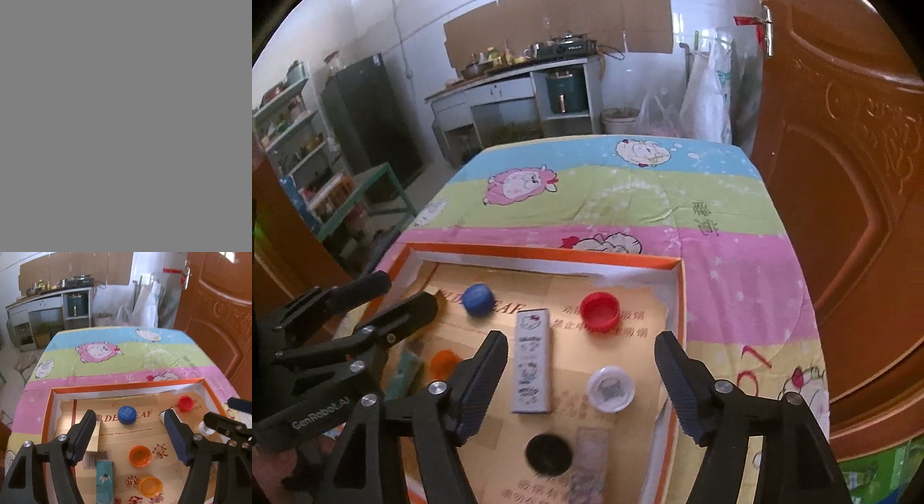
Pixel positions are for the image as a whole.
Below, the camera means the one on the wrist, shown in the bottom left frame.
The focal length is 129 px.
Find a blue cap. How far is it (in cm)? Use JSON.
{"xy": [127, 414], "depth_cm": 19.0}
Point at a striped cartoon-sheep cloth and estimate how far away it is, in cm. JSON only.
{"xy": [111, 348], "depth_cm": 35.1}
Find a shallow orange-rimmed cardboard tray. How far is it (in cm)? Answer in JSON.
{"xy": [123, 386], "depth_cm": 21.6}
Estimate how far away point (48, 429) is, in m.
0.150
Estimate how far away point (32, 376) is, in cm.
24.5
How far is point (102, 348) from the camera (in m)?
0.352
